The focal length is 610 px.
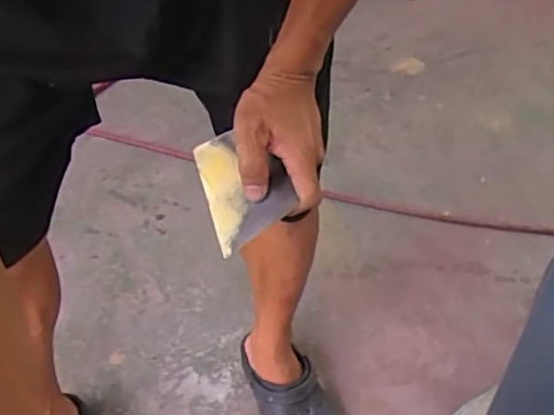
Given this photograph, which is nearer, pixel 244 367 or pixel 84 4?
pixel 84 4

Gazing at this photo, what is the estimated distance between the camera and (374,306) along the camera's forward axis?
112.0 centimetres

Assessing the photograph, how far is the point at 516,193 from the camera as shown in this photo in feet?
4.654

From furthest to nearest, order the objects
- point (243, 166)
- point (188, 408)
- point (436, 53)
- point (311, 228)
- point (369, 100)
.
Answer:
point (436, 53) → point (369, 100) → point (188, 408) → point (311, 228) → point (243, 166)

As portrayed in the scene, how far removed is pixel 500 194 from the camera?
4.600 ft

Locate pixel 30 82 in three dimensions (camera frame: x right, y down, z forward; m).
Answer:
(-0.216, -0.108, 0.562)

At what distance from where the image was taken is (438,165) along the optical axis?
148.2cm

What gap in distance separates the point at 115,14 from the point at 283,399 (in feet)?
1.915

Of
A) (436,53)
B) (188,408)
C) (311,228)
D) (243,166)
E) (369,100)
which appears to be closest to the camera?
(243,166)

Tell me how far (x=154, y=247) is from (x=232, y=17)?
2.381ft

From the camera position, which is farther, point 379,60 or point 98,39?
point 379,60

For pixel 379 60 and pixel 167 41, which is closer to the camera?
pixel 167 41

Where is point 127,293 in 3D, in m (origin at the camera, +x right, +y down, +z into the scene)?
(-0.276, 0.160, 1.128)

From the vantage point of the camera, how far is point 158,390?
3.191 ft

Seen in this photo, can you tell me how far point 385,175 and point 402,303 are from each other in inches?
15.17

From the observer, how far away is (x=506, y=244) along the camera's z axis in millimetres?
1246

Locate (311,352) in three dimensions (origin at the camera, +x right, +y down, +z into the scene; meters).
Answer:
(0.059, 0.246, 1.017)

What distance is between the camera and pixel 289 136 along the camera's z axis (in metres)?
0.535

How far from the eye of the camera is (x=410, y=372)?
1.017 metres

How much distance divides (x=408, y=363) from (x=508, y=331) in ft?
0.736

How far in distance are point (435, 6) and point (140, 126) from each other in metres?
1.194

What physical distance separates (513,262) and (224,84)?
0.839 metres

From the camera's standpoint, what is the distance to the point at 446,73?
1.830 meters
